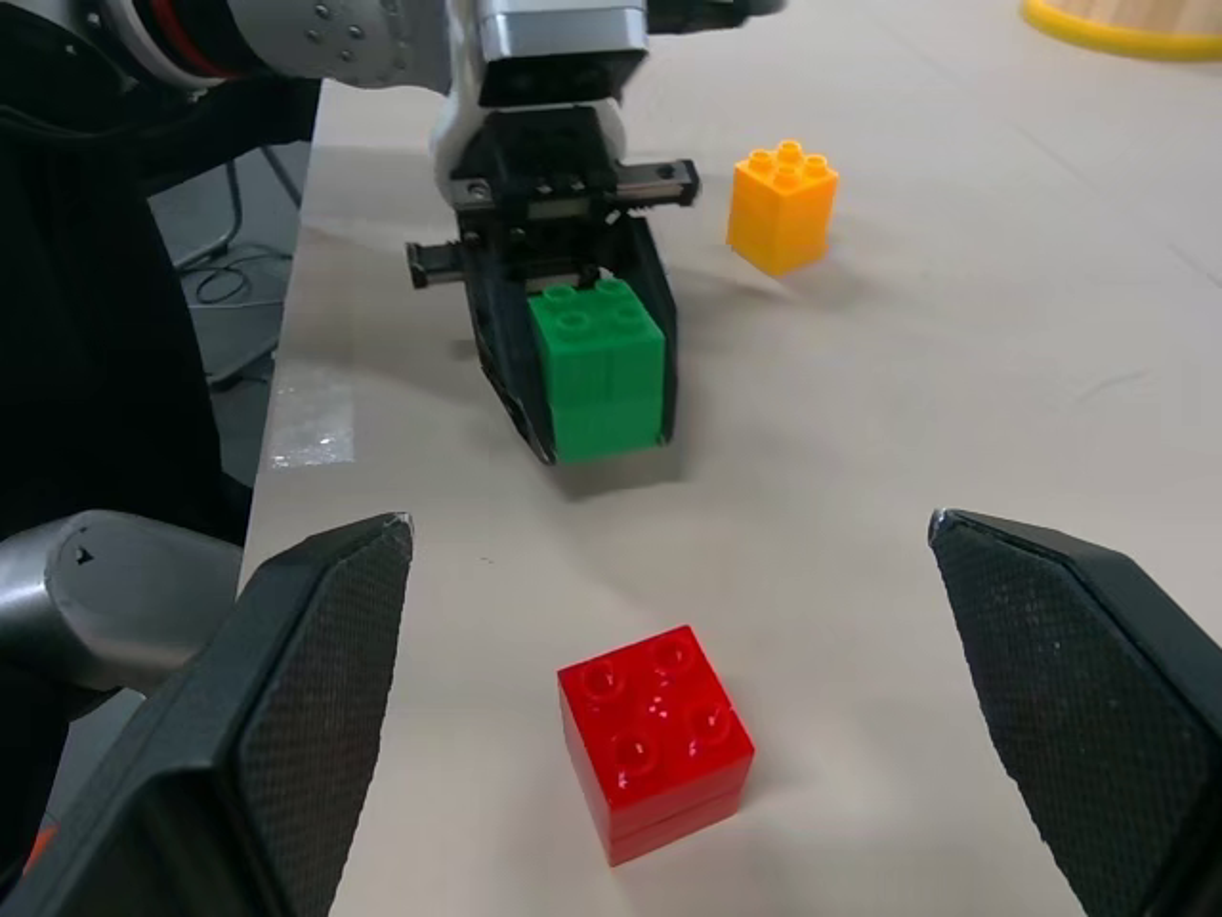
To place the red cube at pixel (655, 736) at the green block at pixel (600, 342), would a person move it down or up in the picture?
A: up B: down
A
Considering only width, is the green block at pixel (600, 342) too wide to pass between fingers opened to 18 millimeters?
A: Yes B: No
A
